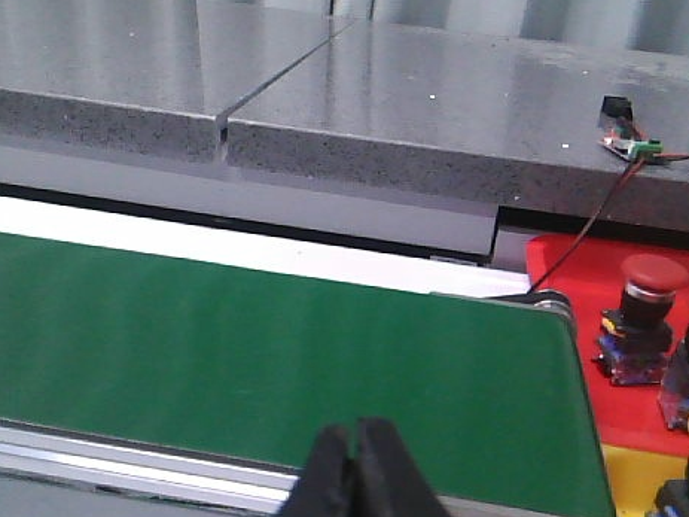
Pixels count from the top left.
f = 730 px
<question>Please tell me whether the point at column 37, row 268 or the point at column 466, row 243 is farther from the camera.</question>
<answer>The point at column 466, row 243.</answer>
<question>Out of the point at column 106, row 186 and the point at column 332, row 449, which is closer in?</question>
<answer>The point at column 332, row 449.</answer>
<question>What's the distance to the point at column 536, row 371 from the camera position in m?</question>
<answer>0.338 m.</answer>
